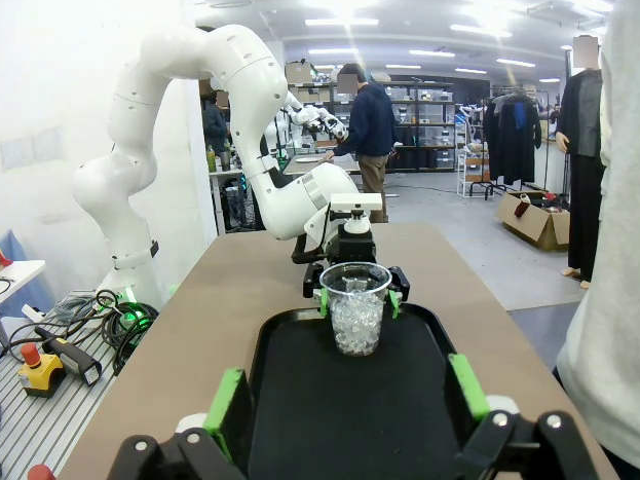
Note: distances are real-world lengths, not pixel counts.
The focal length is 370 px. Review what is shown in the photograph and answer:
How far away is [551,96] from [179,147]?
21.843ft

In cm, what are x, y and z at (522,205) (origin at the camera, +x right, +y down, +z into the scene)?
(185.5, -33.2, 309.1)

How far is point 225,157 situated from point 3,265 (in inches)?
92.46

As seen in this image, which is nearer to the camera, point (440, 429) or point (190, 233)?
point (440, 429)

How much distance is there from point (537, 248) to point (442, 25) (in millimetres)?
3587

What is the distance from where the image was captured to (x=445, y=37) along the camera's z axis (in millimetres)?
5170

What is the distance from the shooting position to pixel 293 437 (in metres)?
0.344

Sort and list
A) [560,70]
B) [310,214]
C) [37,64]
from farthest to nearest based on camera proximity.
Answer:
[560,70]
[37,64]
[310,214]

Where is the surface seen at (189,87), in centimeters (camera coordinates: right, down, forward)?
(-64.7, -76.7, 169.8)

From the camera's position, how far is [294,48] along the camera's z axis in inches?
217.84

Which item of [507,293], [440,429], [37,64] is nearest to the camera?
[440,429]

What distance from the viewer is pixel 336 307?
0.453 m

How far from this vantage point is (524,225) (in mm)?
3018

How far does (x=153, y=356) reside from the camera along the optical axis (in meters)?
0.489

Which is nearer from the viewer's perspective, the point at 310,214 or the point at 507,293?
the point at 310,214

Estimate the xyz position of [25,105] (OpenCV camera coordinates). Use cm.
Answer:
(-174.1, -82.4, 162.6)

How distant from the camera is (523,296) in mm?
2259

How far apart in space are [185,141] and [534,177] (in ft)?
12.482

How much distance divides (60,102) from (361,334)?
2124 millimetres

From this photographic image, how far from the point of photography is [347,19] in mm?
4619

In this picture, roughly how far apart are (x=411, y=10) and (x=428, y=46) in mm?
1325

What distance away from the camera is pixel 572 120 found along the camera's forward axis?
6.458 feet

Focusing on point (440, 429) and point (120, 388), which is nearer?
point (440, 429)
